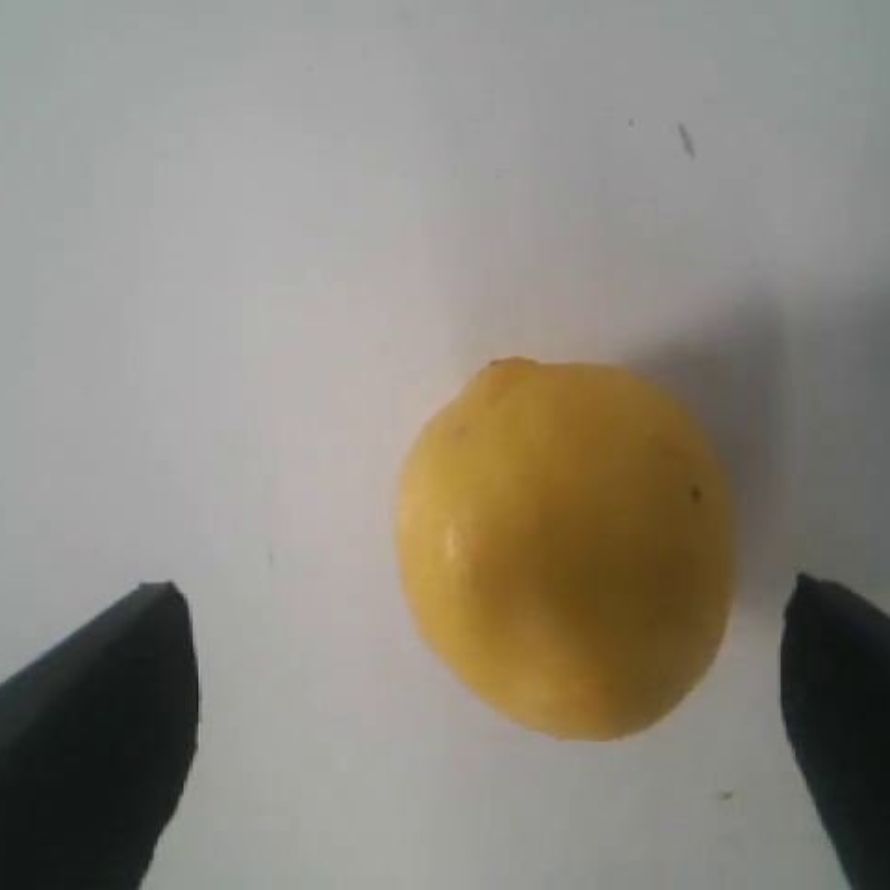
| gripper advance to level with the fruit | 1.7 cm |
| the fruit left/right of gripper | Right |
